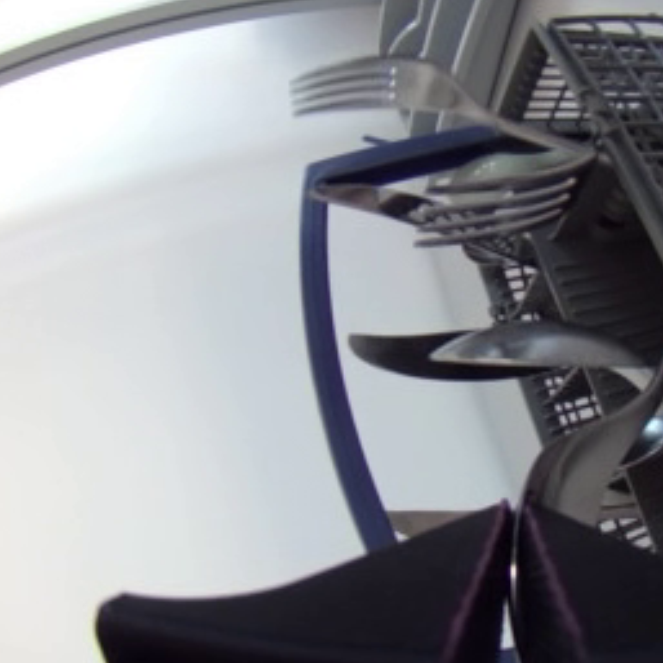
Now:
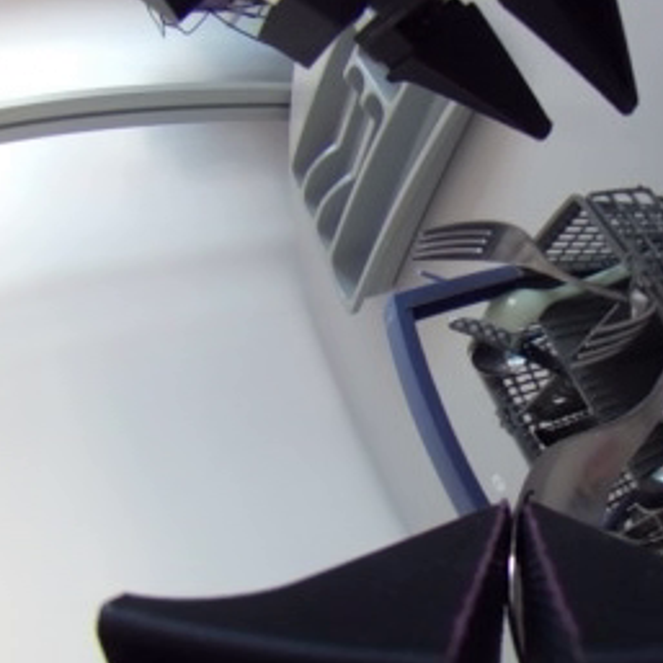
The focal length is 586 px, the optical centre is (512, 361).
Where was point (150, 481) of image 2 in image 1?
[228, 366]
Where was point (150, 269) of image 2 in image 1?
[249, 158]
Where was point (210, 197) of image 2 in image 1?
hidden
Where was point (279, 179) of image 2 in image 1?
hidden
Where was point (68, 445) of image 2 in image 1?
[151, 331]
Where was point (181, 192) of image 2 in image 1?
[287, 81]
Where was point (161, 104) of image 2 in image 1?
out of view
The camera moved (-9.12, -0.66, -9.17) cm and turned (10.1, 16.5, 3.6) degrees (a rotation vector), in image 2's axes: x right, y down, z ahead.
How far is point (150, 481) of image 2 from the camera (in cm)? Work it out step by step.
Same point in image 1: (228, 366)
Lens distortion: too large to triangulate
Depth by eye ~ 69.4 cm
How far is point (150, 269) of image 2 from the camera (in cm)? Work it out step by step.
Same point in image 1: (249, 158)
Lens distortion: too large to triangulate
Depth by eye ~ 87.7 cm
